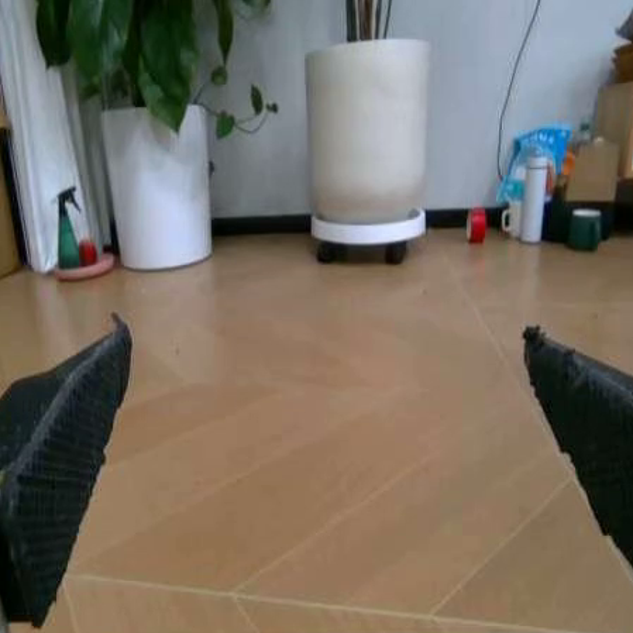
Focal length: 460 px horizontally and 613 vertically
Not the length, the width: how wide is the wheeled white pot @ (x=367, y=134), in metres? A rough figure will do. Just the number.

0.4

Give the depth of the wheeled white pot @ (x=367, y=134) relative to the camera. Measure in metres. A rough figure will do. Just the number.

1.4

